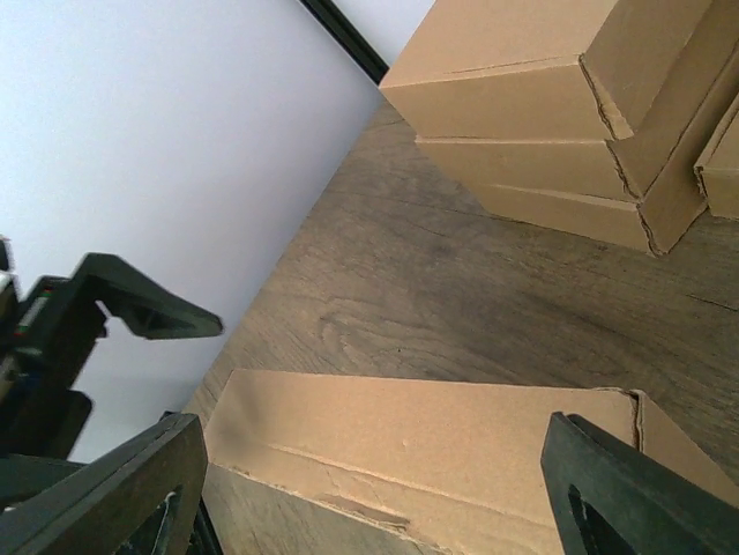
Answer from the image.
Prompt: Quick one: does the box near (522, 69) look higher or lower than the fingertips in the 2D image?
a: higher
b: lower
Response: a

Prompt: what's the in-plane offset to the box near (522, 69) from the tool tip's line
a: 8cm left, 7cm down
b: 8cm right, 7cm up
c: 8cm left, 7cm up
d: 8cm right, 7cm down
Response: b

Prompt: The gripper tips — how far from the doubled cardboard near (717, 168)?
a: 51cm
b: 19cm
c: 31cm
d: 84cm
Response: c

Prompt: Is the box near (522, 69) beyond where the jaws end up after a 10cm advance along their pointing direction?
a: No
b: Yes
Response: b

